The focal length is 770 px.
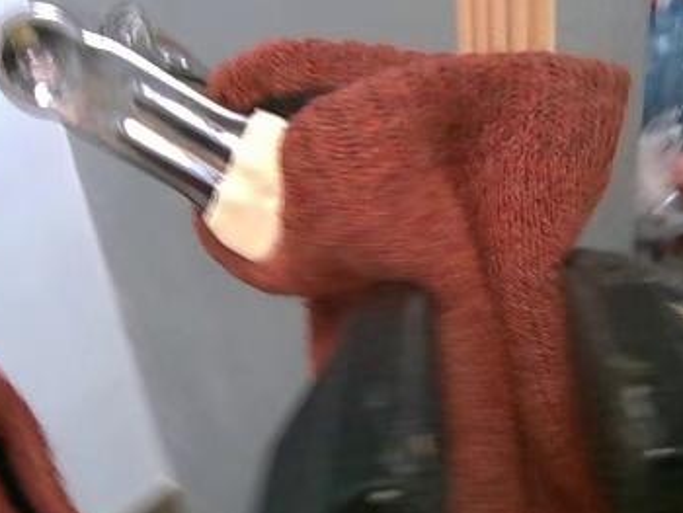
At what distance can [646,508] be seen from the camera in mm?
67

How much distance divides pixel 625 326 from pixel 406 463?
31 mm

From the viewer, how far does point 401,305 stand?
92mm

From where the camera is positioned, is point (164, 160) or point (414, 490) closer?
point (414, 490)

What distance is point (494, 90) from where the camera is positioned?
97mm

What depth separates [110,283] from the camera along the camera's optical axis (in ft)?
3.354

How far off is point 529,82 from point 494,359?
37 millimetres

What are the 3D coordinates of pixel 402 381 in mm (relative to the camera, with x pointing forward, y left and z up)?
(82, -7, -13)

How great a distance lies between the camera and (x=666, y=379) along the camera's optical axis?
0.076 m

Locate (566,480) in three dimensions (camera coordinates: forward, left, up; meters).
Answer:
(0.081, -0.024, -0.024)

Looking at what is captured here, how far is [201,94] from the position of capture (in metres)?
0.099

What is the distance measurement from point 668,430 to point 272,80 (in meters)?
0.075

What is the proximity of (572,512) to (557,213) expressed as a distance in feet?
0.116

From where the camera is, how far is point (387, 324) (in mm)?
90

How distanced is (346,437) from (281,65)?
6.3 cm

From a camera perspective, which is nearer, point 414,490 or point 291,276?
point 414,490

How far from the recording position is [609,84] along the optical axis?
0.334 feet

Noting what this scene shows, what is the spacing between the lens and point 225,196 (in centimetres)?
11.2

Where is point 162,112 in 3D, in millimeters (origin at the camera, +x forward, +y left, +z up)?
(98, 22, 18)

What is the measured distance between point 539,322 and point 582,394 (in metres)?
0.010
